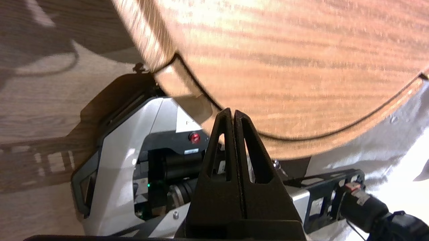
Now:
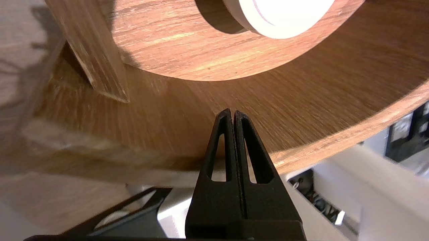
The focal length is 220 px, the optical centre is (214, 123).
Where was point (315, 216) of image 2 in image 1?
out of view
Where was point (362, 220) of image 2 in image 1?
out of view
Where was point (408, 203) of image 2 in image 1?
out of view
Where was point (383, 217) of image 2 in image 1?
out of view
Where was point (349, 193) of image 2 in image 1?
out of view
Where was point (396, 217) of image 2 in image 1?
out of view
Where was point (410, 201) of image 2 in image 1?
out of view
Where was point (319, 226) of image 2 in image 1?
out of view
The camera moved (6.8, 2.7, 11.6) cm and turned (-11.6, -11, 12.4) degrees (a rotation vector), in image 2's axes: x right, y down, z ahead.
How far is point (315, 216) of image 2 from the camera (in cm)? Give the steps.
Same point in image 1: out of view, so can't triangulate
Depth by eye ≈ 20.1 cm
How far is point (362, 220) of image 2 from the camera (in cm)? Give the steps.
Same point in image 1: out of view, so can't triangulate
Depth by eye ≈ 24.1 cm
